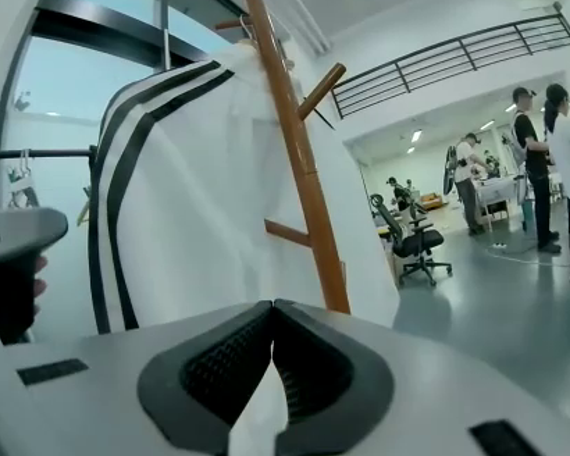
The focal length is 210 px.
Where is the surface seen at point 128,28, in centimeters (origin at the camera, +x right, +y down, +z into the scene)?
(-102.1, -124.9, 78.7)

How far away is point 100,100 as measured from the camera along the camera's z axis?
0.805 metres

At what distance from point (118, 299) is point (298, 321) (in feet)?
0.385

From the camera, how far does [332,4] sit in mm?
2860

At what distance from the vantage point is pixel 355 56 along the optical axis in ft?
11.980

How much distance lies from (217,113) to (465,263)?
3.266 m

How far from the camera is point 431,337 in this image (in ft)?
4.696

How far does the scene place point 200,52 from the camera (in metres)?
1.347

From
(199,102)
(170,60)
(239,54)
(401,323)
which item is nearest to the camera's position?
(199,102)

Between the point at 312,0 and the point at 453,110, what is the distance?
12.269 feet

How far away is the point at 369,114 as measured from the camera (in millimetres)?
3881

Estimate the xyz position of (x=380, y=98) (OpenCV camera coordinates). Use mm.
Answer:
(2064, -2686, 3732)

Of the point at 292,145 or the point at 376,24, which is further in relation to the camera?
the point at 376,24

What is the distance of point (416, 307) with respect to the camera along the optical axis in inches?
74.33

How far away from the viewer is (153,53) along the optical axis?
103.2 cm

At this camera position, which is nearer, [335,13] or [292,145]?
[292,145]

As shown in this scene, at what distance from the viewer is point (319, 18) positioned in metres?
3.174

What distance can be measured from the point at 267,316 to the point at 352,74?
5.227 m

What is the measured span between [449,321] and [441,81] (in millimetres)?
4412

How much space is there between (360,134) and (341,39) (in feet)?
7.849

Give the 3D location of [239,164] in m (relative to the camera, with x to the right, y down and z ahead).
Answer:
(-0.051, -0.070, 0.224)

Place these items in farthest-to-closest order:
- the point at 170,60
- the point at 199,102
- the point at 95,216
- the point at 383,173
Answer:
the point at 383,173, the point at 170,60, the point at 199,102, the point at 95,216

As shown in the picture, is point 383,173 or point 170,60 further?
point 383,173
